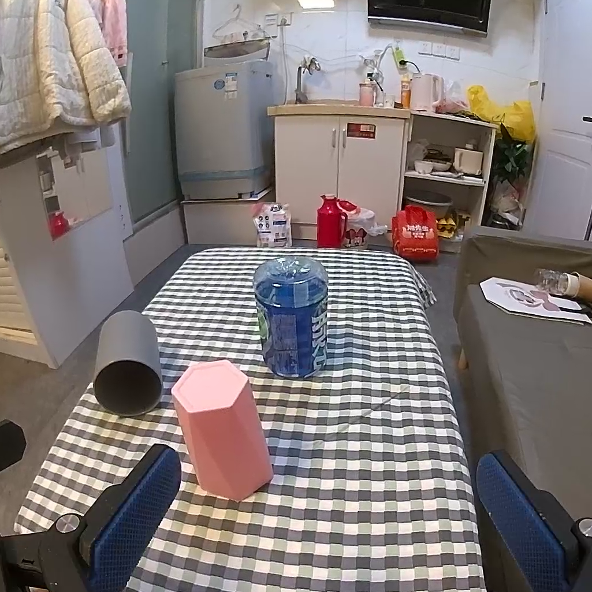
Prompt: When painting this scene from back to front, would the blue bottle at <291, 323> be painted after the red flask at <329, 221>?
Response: yes

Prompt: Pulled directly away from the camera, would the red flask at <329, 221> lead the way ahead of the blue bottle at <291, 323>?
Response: yes

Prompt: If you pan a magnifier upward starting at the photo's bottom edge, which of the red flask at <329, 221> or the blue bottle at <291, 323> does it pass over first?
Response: the blue bottle

